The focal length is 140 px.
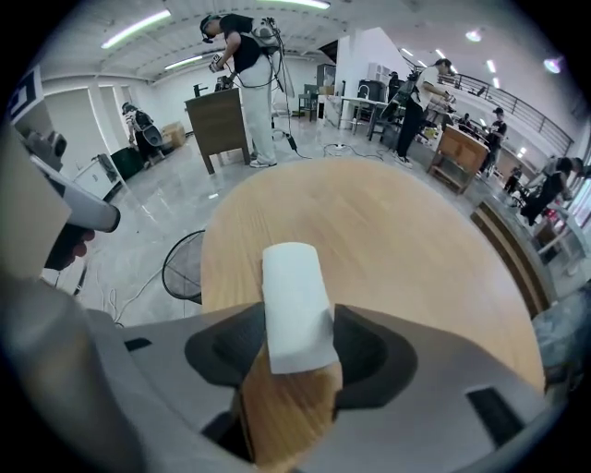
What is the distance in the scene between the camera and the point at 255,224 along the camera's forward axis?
180 mm

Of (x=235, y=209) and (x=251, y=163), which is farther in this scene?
(x=251, y=163)

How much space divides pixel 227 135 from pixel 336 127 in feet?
9.942

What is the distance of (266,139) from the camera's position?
1.041m

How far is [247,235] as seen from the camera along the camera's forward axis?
168 mm

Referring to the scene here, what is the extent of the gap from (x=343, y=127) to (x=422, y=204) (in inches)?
148.36

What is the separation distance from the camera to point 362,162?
0.312m

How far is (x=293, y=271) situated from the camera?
0.345ft

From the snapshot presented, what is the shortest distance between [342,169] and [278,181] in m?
0.143

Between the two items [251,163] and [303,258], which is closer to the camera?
[303,258]

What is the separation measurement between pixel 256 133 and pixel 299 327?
134.0 centimetres

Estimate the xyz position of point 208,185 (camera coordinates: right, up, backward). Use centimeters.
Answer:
(-81.2, 45.8, -107.0)

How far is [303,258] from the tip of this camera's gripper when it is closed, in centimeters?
3.7

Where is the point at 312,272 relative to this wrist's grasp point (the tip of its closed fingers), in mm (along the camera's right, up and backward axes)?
(17, 25, -2)

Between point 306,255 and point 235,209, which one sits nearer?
point 306,255

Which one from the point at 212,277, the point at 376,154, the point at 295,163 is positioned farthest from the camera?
the point at 376,154

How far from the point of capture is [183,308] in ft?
1.542

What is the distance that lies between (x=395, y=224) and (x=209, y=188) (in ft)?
4.274

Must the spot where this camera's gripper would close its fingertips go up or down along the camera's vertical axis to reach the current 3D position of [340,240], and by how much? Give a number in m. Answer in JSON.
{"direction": "up", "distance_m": 0.048}

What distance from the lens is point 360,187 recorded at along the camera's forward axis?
23.4cm

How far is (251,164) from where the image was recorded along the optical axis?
1238 millimetres

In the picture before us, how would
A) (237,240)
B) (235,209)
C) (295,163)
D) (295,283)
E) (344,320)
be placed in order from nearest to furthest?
1. (344,320)
2. (295,283)
3. (237,240)
4. (235,209)
5. (295,163)

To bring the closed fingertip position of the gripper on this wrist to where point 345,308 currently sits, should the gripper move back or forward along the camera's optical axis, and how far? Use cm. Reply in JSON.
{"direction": "back", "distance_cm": 2.3}

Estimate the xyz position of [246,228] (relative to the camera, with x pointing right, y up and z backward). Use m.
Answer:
(-0.070, 0.011, -0.175)

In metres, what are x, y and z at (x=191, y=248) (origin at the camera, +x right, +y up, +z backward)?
(-0.597, -0.068, -0.658)

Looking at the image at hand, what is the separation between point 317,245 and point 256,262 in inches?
2.78

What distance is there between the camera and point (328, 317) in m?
0.094
